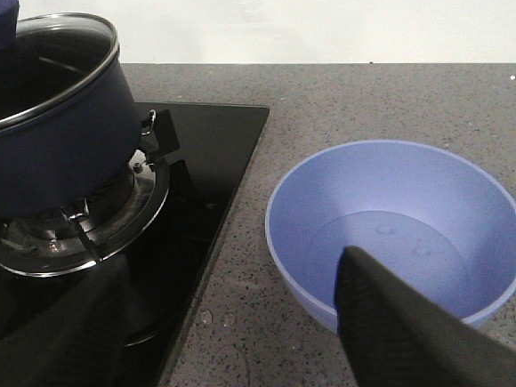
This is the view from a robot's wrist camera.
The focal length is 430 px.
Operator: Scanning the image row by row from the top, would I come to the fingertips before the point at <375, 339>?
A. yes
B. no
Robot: A
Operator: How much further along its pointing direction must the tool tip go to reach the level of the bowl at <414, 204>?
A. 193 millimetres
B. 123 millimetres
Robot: A
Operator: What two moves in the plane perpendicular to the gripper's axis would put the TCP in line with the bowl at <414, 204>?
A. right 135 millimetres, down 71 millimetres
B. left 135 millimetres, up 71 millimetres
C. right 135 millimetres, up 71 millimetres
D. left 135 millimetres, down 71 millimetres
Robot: A
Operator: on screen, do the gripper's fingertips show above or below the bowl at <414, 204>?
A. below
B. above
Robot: A
